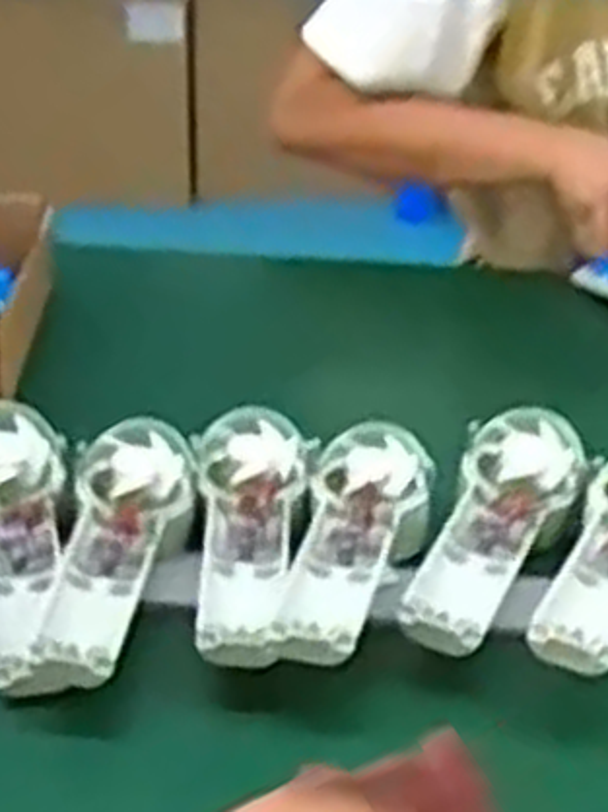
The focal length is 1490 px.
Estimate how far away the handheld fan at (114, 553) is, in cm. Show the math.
Endpoints: (152, 417), (85, 689)
Real size ~ 14.3 cm
Size in pixels = sqrt((152 - 85)**2 + (689 - 417)**2) = 280 px
Depth = focal length * real size / size in pixels = 1490 * 14.3 / 280 = 76.1 cm
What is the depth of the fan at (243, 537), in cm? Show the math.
Endpoints: (255, 404), (250, 669)
Real size ~ 13.7 cm
Size in pixels = sqrt((255 - 250)**2 + (669 - 404)**2) = 265 px
Depth = focal length * real size / size in pixels = 1490 * 13.7 / 265 = 77.0 cm
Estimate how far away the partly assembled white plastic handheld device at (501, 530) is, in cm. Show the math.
Endpoints: (549, 410), (442, 654)
Real size ~ 13.9 cm
Size in pixels = sqrt((549 - 442)**2 + (654 - 410)**2) = 266 px
Depth = focal length * real size / size in pixels = 1490 * 13.9 / 266 = 77.9 cm
